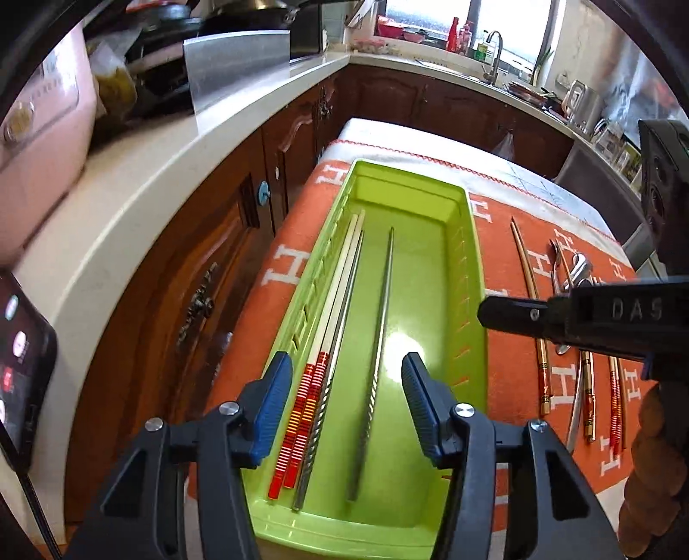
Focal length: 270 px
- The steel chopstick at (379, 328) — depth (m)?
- 0.187 meters
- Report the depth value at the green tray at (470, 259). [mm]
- 189 millimeters
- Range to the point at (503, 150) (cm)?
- 89.4 centimeters
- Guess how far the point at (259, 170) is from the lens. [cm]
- 34.3 centimeters
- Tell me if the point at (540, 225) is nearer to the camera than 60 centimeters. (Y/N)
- Y
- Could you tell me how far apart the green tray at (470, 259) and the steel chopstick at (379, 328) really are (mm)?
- 89 millimeters
